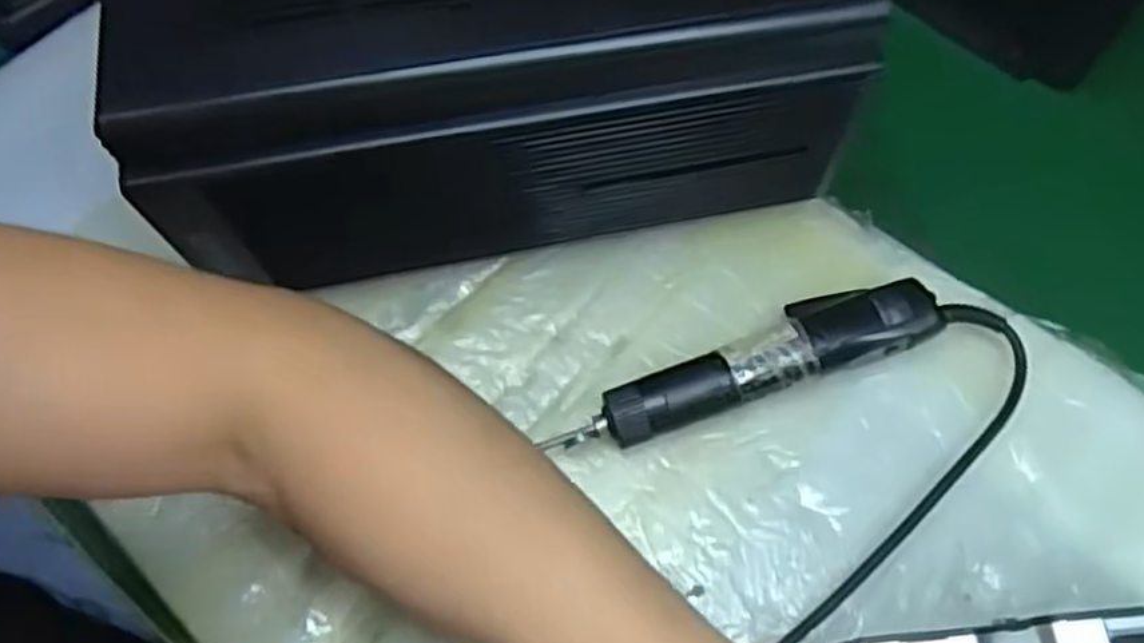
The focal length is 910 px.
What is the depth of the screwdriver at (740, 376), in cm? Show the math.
Opposite edges: (538, 444), (937, 304)
True size across the view ~ 24.0 cm
Size in pixels = sqrt((937 - 538)**2 + (444 - 304)**2) = 423 px
Distance from the camera = focal length * true size / size in pixels = 910 * 24.0 / 423 = 51.6 cm
